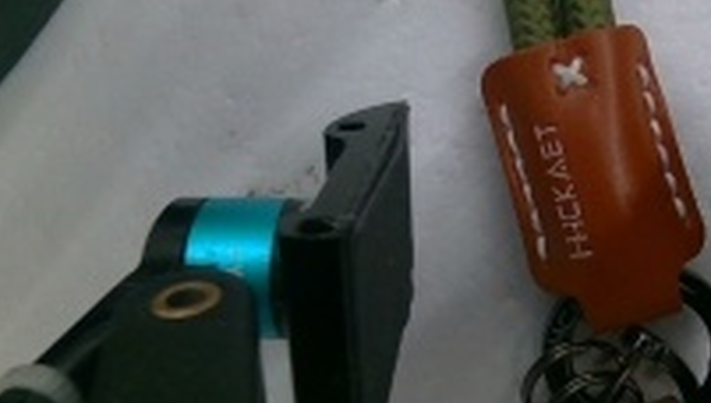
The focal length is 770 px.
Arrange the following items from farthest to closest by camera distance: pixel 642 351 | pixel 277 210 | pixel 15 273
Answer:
1. pixel 15 273
2. pixel 642 351
3. pixel 277 210

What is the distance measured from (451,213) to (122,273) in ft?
0.161

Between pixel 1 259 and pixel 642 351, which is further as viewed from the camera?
pixel 1 259

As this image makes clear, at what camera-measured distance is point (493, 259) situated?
4.42 inches

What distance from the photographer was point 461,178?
4.38 inches

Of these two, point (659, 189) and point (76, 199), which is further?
point (76, 199)

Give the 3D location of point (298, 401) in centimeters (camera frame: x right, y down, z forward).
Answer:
(-0.5, 1.9, 7.6)

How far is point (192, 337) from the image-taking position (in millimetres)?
65

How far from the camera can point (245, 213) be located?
81 mm

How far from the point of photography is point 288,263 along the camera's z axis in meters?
0.072

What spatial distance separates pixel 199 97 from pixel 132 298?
0.166 feet

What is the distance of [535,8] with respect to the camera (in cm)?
9.8

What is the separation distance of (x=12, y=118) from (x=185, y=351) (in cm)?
7.1

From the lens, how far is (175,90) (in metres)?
0.116

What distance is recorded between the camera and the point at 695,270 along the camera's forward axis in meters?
0.107

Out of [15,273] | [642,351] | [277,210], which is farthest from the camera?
[15,273]

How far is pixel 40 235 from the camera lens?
0.402 feet

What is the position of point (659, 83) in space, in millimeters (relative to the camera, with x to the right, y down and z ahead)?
(40, -16, 96)

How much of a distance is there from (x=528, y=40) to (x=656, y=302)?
0.126 ft

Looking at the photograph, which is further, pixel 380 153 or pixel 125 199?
pixel 125 199

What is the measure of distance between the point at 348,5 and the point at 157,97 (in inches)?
1.21

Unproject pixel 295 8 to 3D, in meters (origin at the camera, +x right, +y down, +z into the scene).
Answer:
(-0.008, -0.028, 0.112)

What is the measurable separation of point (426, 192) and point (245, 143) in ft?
0.089
